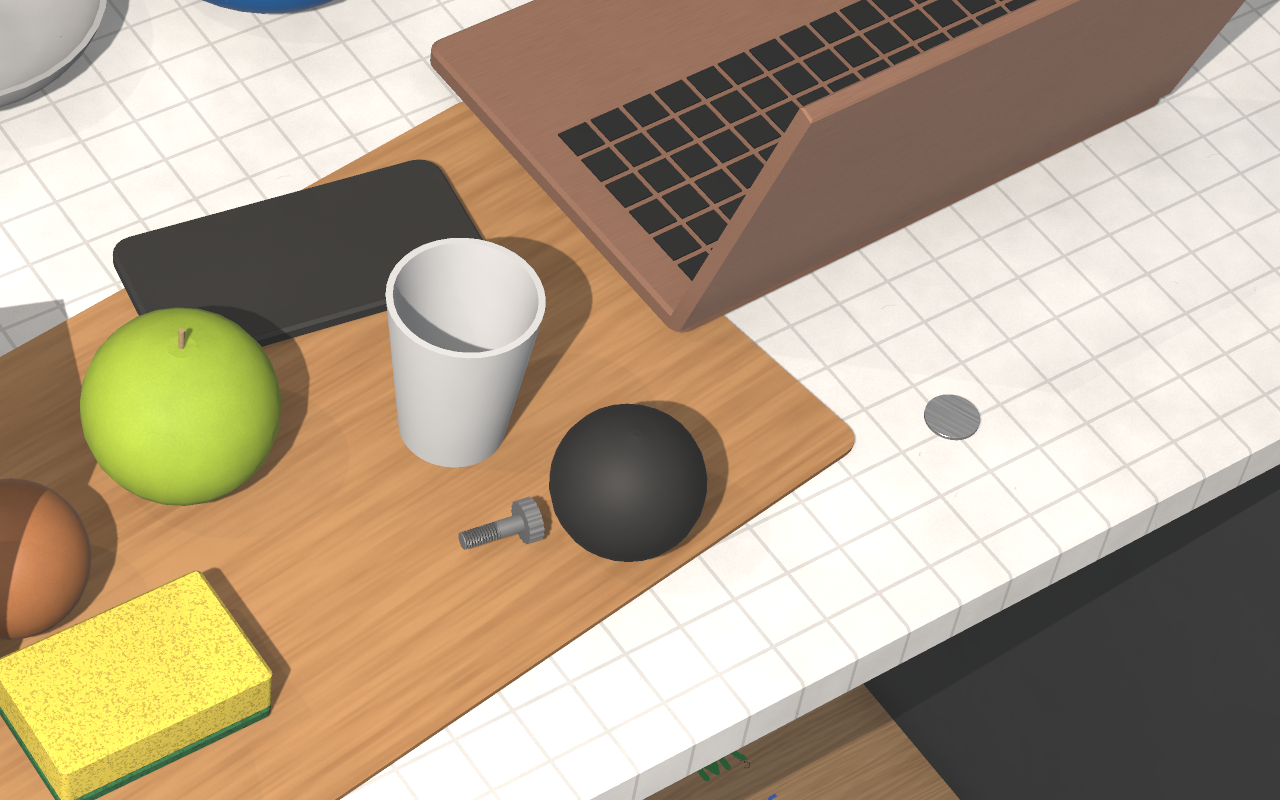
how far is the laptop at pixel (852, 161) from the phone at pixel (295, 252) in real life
0.26 metres.
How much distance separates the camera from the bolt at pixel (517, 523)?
1.36 metres.
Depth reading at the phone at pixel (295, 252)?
1.45 metres.
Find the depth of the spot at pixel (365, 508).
1.38 metres.
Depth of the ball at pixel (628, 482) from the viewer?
1.33 metres.
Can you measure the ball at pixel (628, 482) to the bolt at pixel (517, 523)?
0.06 metres.
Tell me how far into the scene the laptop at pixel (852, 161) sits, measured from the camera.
1.37 metres.
